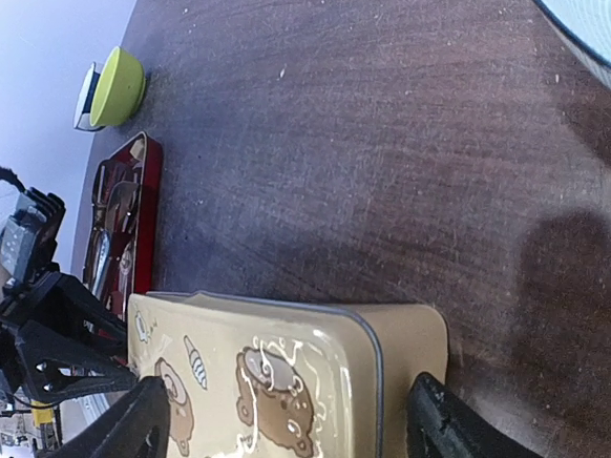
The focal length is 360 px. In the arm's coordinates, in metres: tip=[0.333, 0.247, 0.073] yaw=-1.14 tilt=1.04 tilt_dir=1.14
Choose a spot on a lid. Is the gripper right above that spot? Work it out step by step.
Lid: pixel (269, 380)
Where the gripper would land: (292, 395)
Gap right in the image ≈ -0.011 m
Gap up in the image ≈ 0.003 m
Image right, in the arm's axes = (cos(yaw), sin(yaw)) = (cos(-1.14), sin(-1.14)) = (0.418, -0.909)
Image up, in the arm's axes = (-sin(yaw), cos(yaw)) = (0.909, 0.418)
Move = gap right × image right + gap up × image up = -0.011 × (0.418, -0.909) + 0.003 × (0.909, 0.418) = (-0.002, 0.011) m
Target = tip + move = (0.333, 0.247) + (-0.002, 0.011) = (0.331, 0.258) m
Length of the move = √((-0.002)² + 0.011²) = 0.011 m
Lined up (within 0.02 m)? 0.011 < 0.02, so yes
